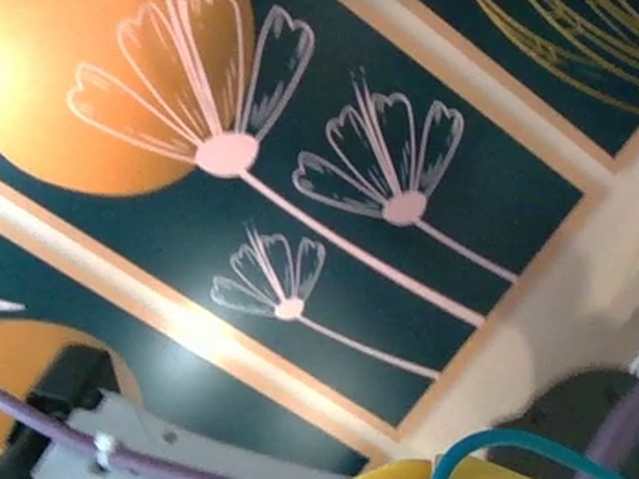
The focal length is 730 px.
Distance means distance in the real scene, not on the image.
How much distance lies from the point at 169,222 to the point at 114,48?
0.523 ft

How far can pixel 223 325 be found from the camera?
71.7 centimetres

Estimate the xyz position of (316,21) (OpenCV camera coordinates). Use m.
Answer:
(-0.001, -0.192, 0.640)

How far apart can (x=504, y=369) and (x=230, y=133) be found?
357mm

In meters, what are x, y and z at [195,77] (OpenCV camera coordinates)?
(-0.107, -0.142, 0.654)

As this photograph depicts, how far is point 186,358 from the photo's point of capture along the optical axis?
0.726 metres

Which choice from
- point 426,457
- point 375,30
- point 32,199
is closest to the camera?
point 375,30

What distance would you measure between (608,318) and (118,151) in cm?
49.8

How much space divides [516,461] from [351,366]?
0.512 m

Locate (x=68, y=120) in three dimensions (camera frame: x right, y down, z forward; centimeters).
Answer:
(-21.6, -10.4, 66.3)

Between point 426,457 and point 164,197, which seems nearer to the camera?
point 164,197

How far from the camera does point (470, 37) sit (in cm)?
64.1

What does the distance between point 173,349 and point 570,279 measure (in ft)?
1.293

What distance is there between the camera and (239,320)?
2.348 ft

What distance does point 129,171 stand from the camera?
26.62 inches

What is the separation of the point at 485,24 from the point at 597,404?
49.0cm

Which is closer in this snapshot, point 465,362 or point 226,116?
point 226,116

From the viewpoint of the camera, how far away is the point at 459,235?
69.0 centimetres

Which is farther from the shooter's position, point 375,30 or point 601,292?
point 601,292

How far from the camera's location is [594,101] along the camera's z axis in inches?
25.70

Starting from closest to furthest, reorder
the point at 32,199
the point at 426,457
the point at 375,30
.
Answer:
1. the point at 375,30
2. the point at 32,199
3. the point at 426,457

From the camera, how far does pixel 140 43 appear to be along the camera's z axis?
0.645m

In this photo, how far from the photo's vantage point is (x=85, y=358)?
33.5 centimetres
